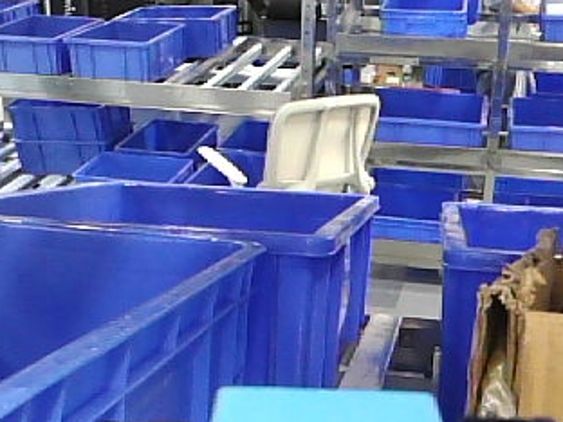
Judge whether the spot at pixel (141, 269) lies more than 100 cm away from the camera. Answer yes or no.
No.
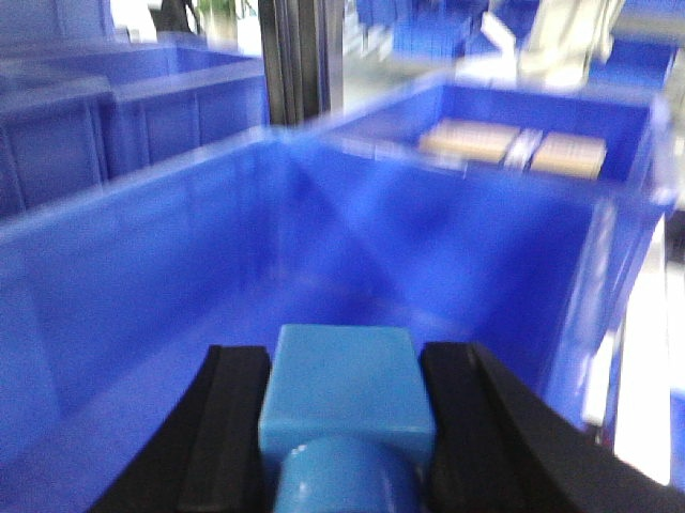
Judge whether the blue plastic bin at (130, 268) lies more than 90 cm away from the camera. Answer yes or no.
No.
